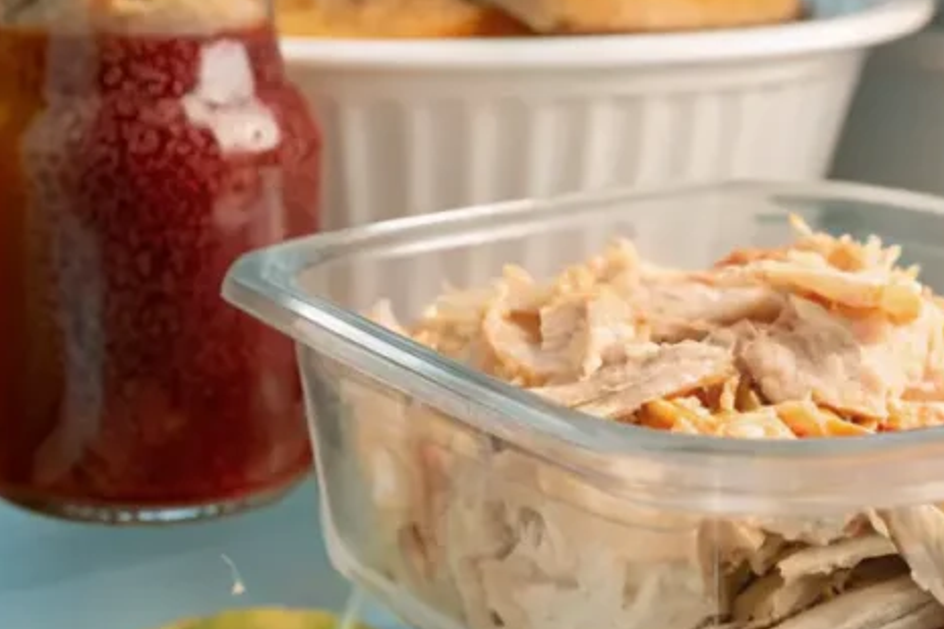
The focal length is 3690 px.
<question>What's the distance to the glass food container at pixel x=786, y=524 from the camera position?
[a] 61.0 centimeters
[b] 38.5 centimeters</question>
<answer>[a] 61.0 centimeters</answer>
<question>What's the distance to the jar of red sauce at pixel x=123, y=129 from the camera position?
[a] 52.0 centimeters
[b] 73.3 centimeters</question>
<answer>[b] 73.3 centimeters</answer>
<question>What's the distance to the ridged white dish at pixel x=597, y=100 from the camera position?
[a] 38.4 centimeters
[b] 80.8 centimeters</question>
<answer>[b] 80.8 centimeters</answer>
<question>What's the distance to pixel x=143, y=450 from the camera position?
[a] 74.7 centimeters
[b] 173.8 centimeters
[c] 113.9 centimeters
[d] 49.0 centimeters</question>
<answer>[a] 74.7 centimeters</answer>
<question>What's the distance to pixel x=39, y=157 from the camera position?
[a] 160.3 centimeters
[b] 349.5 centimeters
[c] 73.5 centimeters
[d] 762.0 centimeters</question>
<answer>[c] 73.5 centimeters</answer>
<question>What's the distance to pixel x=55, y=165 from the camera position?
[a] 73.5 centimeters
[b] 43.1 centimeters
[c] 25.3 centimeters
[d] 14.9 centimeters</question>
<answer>[a] 73.5 centimeters</answer>
